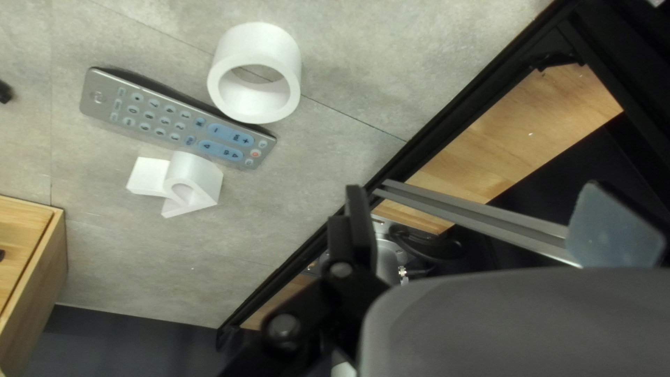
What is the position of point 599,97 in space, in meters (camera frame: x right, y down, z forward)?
(0.236, -0.086, 0.332)

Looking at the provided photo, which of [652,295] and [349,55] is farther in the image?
[349,55]

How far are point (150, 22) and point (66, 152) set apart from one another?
184 mm

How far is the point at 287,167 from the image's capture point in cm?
39.5

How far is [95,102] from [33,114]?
93 millimetres

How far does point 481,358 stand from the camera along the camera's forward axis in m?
0.068

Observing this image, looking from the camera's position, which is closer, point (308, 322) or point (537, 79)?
point (308, 322)

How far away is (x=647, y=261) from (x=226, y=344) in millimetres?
754

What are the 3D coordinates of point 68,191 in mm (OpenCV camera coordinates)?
(-293, -3, 417)

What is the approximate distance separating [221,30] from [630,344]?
28.7 centimetres

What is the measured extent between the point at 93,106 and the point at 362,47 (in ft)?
0.698

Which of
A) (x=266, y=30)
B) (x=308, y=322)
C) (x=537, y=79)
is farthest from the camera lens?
(x=537, y=79)

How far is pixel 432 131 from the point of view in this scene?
343 mm

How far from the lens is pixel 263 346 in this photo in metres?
0.097

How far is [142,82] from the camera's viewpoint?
289 mm

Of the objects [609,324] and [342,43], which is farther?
[342,43]

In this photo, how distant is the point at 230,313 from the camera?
72.0 cm

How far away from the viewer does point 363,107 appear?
0.334 m

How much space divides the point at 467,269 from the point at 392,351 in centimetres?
45.7

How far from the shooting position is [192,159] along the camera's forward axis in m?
0.363

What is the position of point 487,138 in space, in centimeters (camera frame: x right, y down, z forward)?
(15.3, -5.5, 37.0)

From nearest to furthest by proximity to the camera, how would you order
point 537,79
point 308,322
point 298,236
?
point 308,322, point 537,79, point 298,236

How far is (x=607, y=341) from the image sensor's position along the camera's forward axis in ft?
0.231
